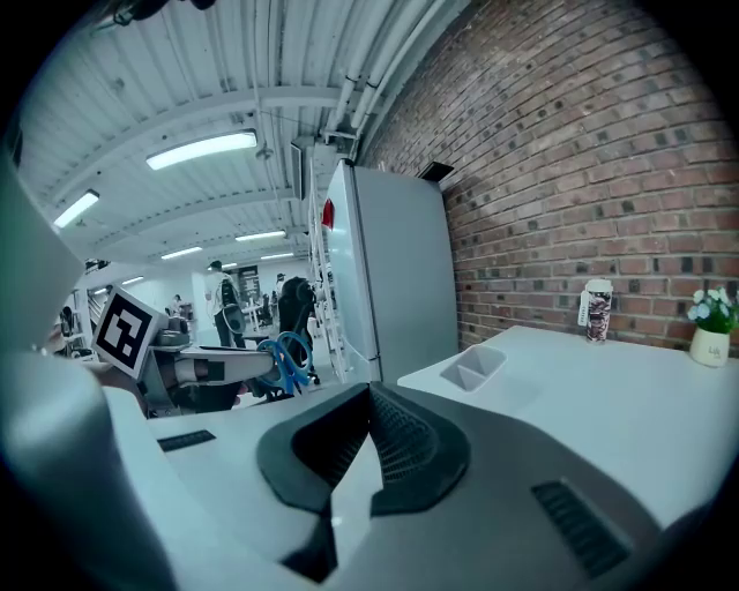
| distance from camera to the surface at <271, 196> | 261.4 cm |
| nearer to lens (the surface at <480, 402> / the surface at <383, 432>) | the surface at <383, 432> |
| distance from camera to the surface at <335, 216> | 77.7 cm |
| the surface at <288, 208> depth from viewpoint | 329.9 cm |
| sensor-to-surface at <346, 456> distance | 7.9 cm |
| the surface at <267, 244> depth | 366.3 cm |
| straight-line distance the surface at <288, 208> to the surface at <346, 456> | 415.2 cm |
